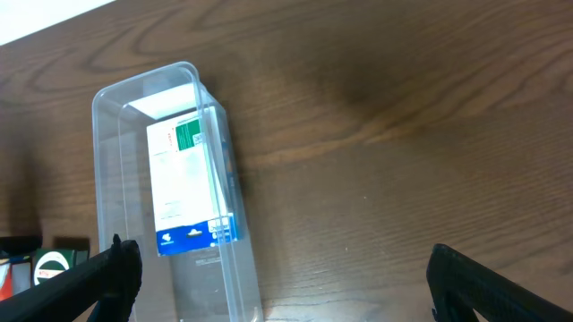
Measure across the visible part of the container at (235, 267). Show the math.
Physical span ≈ 15.2 cm
Opposite edges: (98, 215), (239, 188)
Apparent span = √((239 − 98)² + (215 − 188)²) = 144 px
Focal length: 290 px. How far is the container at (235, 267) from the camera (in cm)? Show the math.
Distance from the camera = focal length × physical span / apparent span = 290 × 15.2 / 144 = 30.6 cm
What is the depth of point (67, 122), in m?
0.458
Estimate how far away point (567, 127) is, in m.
0.307
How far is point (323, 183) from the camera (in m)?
0.352
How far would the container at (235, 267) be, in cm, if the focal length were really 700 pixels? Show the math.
Distance from the camera = focal length × physical span / apparent span = 700 × 15.2 / 144 = 73.9 cm
